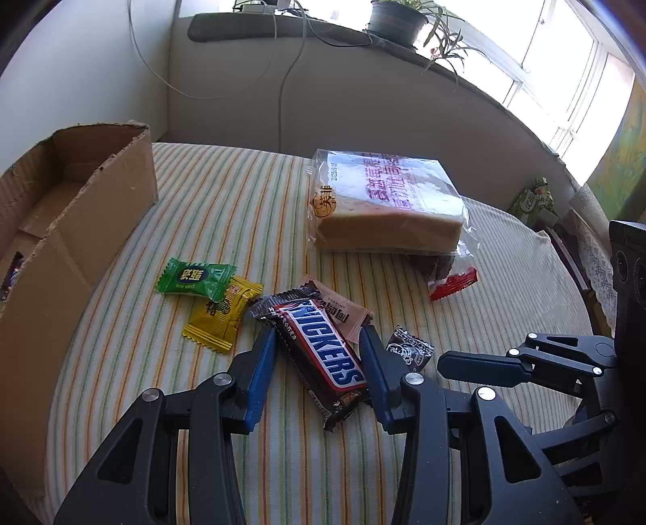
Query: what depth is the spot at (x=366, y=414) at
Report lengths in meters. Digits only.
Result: 0.111
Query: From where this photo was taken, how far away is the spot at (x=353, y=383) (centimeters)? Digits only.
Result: 10.3
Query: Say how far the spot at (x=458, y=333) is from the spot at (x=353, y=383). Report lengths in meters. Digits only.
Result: 0.104
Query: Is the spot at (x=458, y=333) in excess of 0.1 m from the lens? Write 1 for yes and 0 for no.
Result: 1
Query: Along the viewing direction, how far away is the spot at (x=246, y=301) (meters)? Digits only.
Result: 0.125
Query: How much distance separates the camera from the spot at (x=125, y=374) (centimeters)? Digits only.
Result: 8.9
